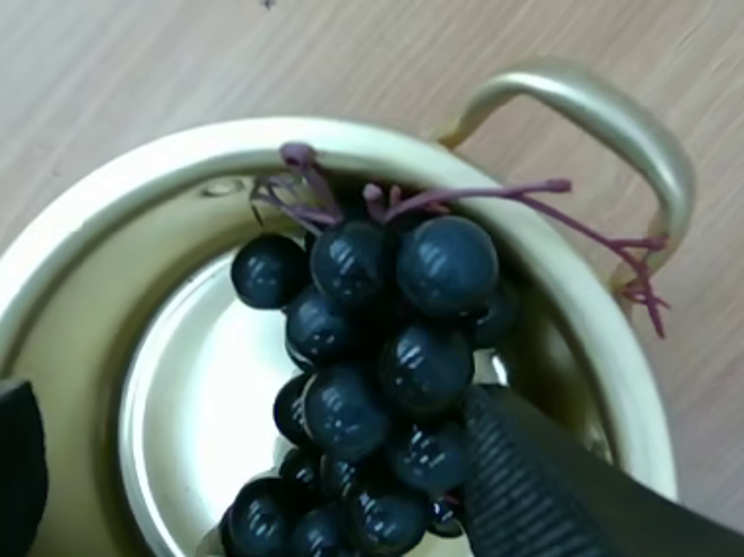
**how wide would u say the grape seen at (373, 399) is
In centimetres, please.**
1.7 centimetres

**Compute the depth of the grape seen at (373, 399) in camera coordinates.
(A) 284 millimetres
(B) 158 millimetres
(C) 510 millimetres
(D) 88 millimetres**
(B) 158 millimetres

